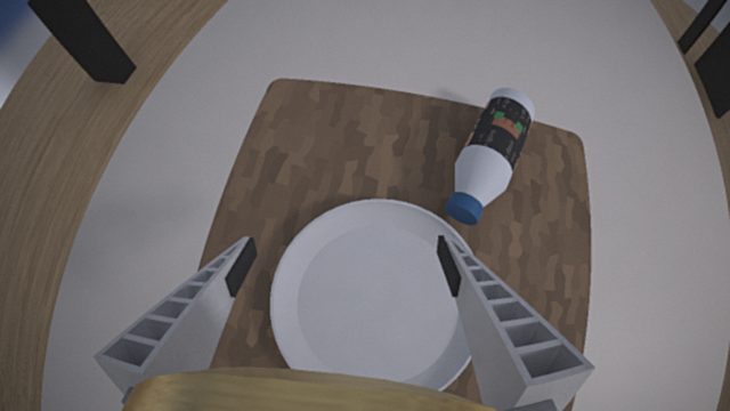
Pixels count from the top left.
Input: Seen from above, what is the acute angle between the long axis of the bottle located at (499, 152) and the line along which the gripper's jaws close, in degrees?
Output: Approx. 57 deg.
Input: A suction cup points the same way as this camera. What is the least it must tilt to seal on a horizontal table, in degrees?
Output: Approx. 20 deg.
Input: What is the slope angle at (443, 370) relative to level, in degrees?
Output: Approx. 35 deg.
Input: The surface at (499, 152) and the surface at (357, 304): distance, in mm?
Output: Approx. 172 millimeters.
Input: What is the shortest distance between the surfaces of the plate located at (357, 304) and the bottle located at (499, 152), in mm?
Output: Approx. 9 millimeters.
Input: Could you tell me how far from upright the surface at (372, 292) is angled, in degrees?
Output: Approx. 90 deg.
